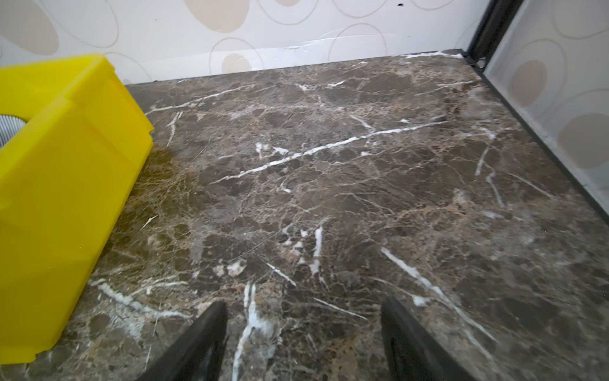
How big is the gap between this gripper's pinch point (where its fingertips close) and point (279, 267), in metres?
0.09

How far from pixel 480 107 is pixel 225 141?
0.32 m

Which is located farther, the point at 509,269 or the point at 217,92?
the point at 217,92

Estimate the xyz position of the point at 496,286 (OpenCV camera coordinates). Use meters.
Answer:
(0.139, 0.067, 0.155)

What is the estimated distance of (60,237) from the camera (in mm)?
162

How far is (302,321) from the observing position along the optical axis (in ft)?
0.51

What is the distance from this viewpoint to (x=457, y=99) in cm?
27.1

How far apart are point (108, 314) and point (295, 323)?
0.15 m

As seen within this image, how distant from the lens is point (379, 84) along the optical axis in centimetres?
30.7

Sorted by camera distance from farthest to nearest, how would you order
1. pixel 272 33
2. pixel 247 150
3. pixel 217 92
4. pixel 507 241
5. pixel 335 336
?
pixel 272 33
pixel 217 92
pixel 247 150
pixel 507 241
pixel 335 336

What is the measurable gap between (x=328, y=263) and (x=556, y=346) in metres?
0.15

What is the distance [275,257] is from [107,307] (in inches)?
5.53

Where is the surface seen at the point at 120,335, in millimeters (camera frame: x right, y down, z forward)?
(-140, 105, 162)

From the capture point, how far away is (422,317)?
0.490 feet

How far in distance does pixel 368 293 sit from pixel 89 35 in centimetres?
56.6

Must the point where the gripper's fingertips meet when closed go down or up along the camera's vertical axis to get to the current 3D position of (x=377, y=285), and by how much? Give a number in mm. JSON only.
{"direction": "down", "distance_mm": 19}

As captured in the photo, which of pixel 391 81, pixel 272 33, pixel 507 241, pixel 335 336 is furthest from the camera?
pixel 272 33

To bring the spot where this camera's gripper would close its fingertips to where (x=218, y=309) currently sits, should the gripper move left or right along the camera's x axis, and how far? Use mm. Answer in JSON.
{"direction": "left", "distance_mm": 34}

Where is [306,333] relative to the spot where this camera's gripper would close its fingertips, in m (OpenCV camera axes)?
(0.003, 0.046, 0.057)

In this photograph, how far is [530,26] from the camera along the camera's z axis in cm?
29.7

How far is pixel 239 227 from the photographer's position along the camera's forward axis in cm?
20.3

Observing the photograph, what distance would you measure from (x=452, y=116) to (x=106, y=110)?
36.9 cm

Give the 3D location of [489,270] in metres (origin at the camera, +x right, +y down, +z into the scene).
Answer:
(0.140, 0.058, 0.161)

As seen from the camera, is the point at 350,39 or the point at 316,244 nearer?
the point at 316,244

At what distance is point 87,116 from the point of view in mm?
180

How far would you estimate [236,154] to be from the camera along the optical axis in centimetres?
25.7

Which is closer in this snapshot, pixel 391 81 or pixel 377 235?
pixel 377 235
